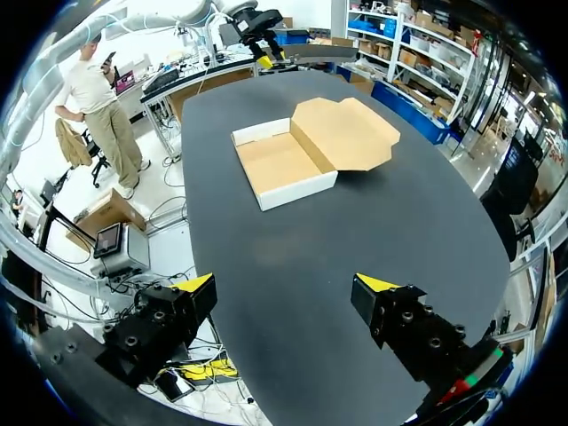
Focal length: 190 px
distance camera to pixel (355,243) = 27 centimeters.
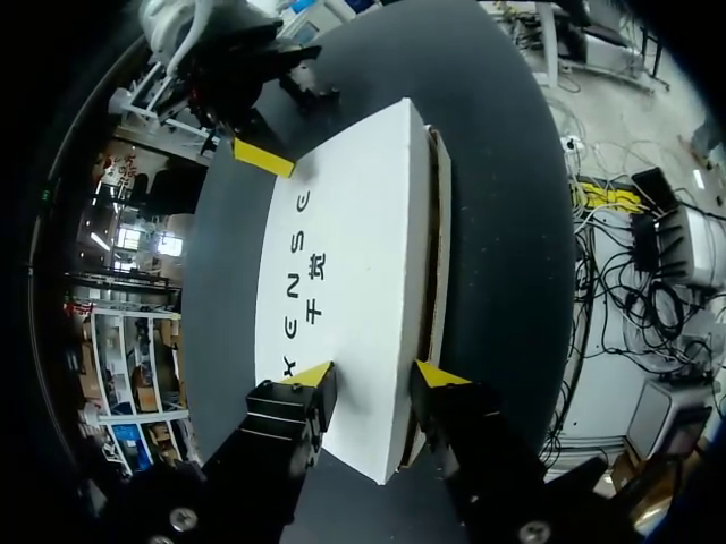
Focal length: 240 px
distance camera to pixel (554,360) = 11 centimeters.
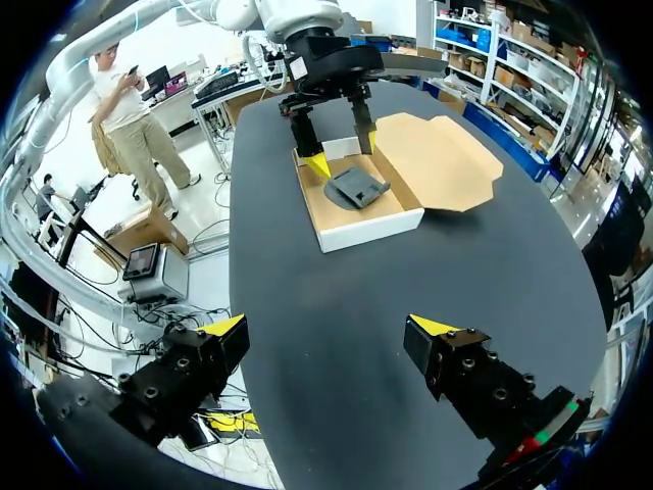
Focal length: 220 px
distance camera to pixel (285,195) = 34 centimeters.
